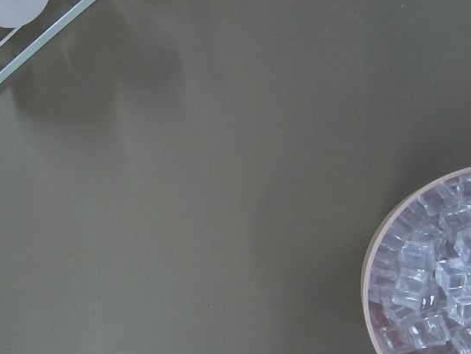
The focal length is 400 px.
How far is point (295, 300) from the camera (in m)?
0.410
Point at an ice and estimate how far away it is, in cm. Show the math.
Position in the image: (429, 332)
Endpoints: (413, 338), (447, 327)
Size in pixels = sqrt((447 - 413)**2 + (338 - 327)**2) = 36 px
Real size ~ 3.1 cm
Depth = focal length * real size / size in pixels = 400 * 3.1 / 36 = 34.4 cm
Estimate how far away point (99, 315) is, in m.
0.441
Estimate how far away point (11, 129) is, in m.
0.453
